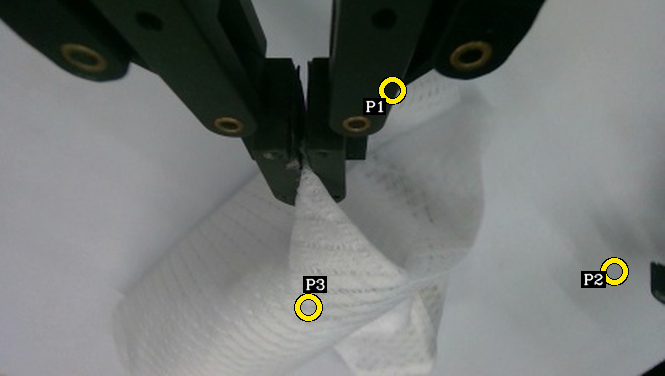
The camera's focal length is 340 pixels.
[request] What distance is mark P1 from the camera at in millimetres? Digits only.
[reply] 65
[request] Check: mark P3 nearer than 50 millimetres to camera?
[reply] No.
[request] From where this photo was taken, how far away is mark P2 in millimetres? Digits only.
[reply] 257
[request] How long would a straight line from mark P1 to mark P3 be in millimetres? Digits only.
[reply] 79
